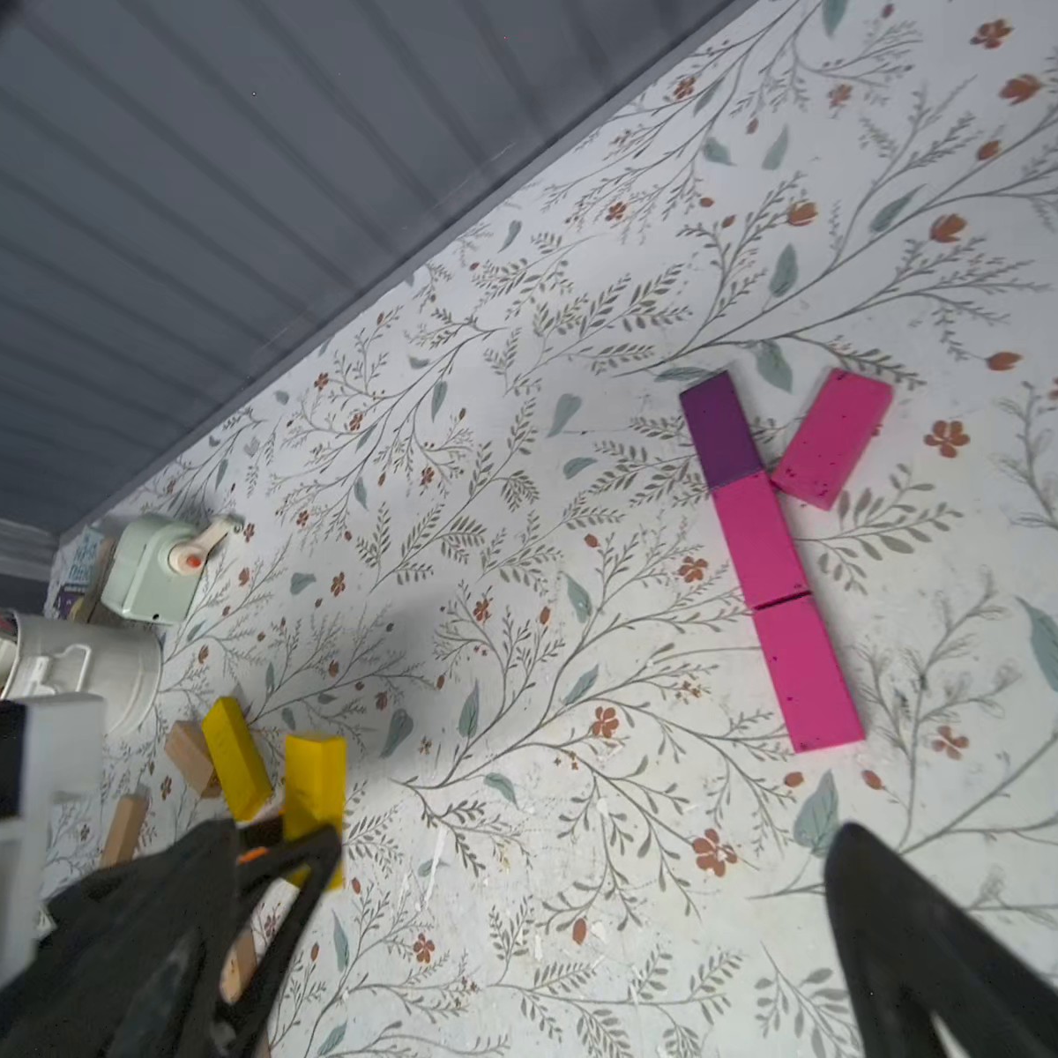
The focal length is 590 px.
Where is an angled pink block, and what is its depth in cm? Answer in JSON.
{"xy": [746, 501], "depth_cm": 30.0}
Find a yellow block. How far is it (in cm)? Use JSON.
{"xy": [316, 755], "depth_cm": 24.7}
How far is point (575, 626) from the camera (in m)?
0.348
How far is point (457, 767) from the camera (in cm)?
36.4
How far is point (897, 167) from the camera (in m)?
0.321
